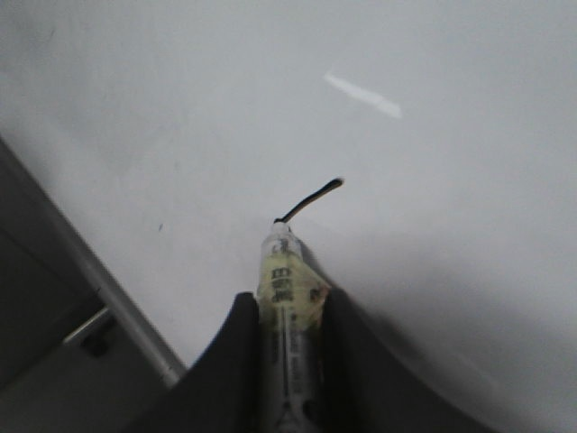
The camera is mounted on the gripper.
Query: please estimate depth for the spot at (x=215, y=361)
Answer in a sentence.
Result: From where the picture was taken, the spot at (x=215, y=361) is about 3.2 inches away.
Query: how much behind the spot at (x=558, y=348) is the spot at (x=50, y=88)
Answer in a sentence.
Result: Compared with the spot at (x=558, y=348), the spot at (x=50, y=88) is farther from the lens by 8.7 inches.
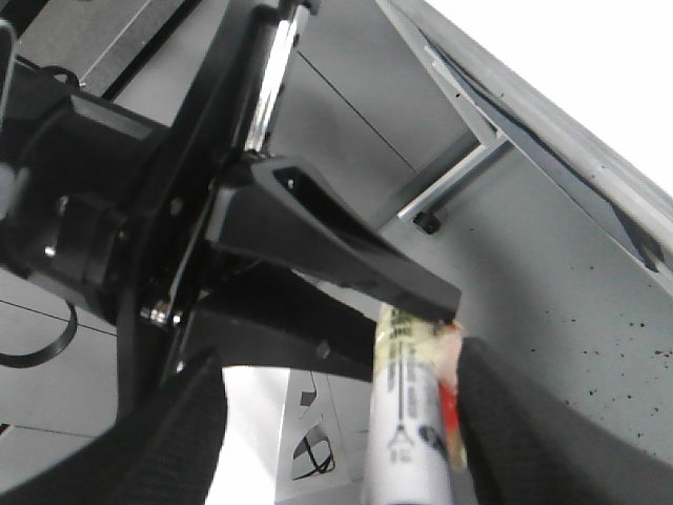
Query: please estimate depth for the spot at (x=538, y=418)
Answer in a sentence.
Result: From where the picture was taken, the spot at (x=538, y=418) is about 3.2 inches away.
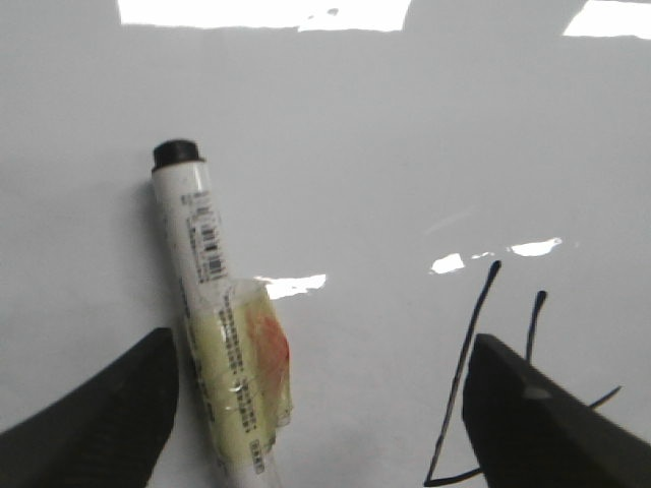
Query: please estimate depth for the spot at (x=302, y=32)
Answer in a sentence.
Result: From where the picture was taken, the spot at (x=302, y=32) is about 7.2 inches away.
